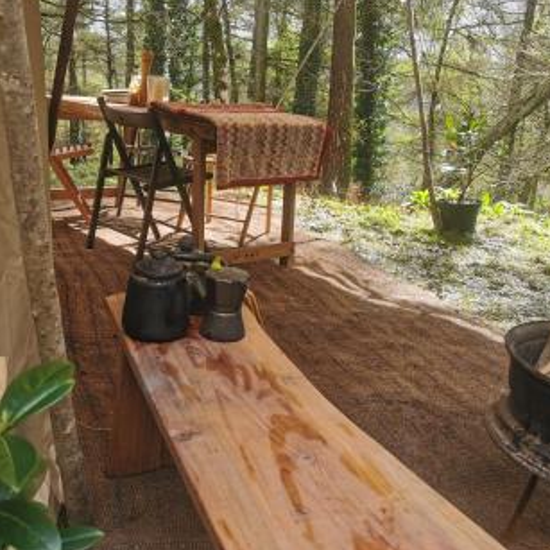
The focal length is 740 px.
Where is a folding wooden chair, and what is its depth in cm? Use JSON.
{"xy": [138, 169], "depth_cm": 386.6}
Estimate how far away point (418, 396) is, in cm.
277.7
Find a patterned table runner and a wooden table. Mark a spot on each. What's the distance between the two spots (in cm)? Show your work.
Patterned table runner: at (258, 142), depth ≈ 330.3 cm
Wooden table: at (199, 180), depth ≈ 341.0 cm
Offset across the image ≈ 30.3 cm
Depth offset = 341.0 - 330.3 = 10.7 cm
Straight-line distance = √(offset across the image² + depth offset²) = √(30.3² + 10.7²) = 32.1 cm
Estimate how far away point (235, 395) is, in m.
1.84
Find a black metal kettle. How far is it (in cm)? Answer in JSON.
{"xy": [156, 300], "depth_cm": 202.2}
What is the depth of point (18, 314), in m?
1.84
